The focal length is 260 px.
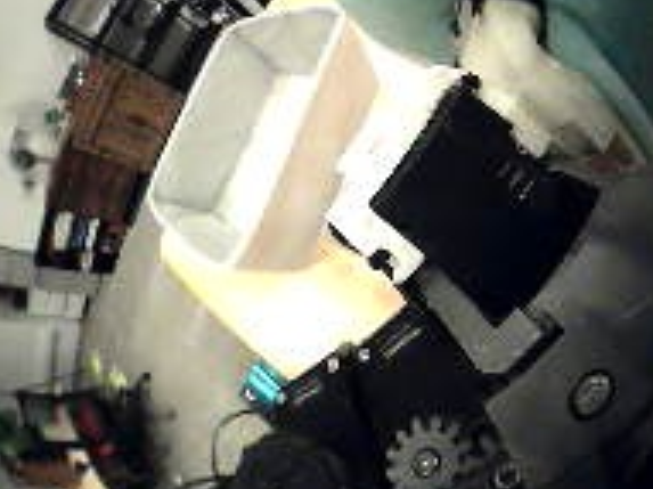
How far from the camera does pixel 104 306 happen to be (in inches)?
84.60

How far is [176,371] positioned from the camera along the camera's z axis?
1.585 meters

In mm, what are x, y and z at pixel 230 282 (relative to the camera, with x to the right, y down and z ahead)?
(-169, 74, 456)

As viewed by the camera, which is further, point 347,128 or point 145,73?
point 145,73

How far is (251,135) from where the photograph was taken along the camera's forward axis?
451 mm

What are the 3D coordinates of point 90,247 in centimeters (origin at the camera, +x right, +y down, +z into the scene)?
(-215.6, 17.4, 181.7)

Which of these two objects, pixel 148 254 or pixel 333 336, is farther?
pixel 148 254

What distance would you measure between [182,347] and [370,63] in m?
1.888

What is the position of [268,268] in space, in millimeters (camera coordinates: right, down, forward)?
(-68, 30, 312)

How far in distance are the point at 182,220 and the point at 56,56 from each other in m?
2.344

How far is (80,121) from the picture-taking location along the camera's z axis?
117.8 centimetres

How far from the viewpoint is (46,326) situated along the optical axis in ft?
6.126

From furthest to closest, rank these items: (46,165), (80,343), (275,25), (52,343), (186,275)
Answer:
(80,343)
(52,343)
(46,165)
(186,275)
(275,25)

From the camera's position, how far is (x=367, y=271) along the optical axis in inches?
14.22

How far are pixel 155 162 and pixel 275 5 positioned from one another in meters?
1.977

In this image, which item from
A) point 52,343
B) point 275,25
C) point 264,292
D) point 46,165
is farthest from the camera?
point 52,343

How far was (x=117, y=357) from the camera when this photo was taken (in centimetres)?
192.8

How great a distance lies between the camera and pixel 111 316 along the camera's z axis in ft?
6.740

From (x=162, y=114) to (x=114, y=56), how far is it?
66.1cm

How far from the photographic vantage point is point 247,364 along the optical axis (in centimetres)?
134.8

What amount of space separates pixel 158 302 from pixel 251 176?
1.798 meters

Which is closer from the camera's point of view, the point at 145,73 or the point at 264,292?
the point at 264,292

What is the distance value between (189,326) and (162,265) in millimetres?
552
